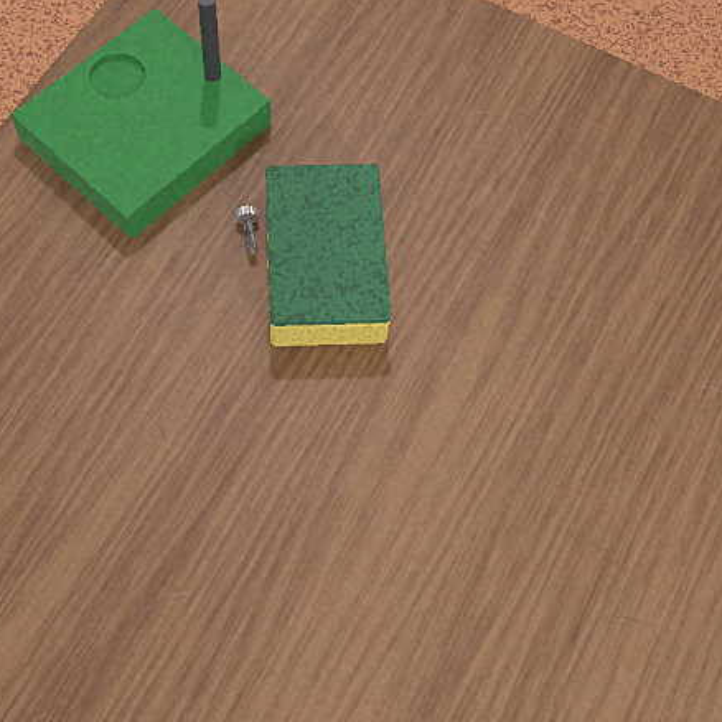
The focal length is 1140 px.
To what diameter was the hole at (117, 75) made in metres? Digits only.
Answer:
0.031
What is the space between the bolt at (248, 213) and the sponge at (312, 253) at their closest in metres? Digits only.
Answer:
0.004
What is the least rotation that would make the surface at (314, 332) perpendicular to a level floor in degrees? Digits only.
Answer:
1
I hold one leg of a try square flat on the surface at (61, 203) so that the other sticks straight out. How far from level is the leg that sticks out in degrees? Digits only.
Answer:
90
